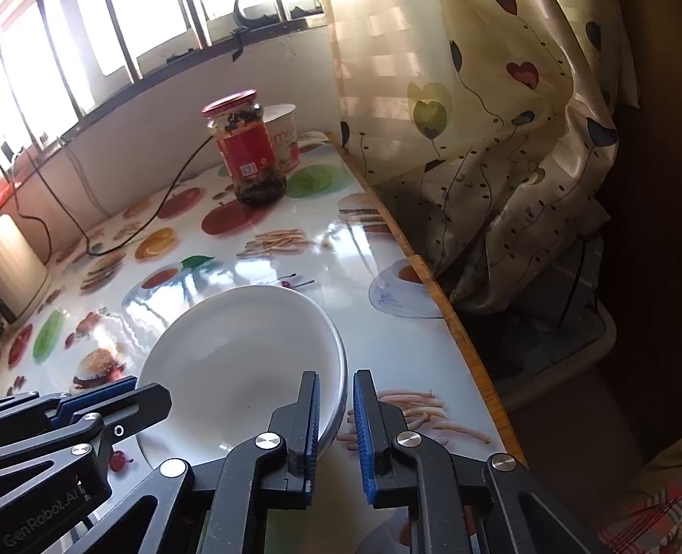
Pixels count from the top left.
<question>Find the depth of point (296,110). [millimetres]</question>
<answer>~491 mm</answer>
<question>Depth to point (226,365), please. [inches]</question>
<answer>~6.4 in</answer>
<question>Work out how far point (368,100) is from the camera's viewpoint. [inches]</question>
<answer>~15.1 in</answer>
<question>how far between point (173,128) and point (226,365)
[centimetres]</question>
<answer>~49.6 cm</answer>
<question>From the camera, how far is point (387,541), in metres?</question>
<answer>~0.107 m</answer>
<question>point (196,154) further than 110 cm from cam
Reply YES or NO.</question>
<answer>NO</answer>
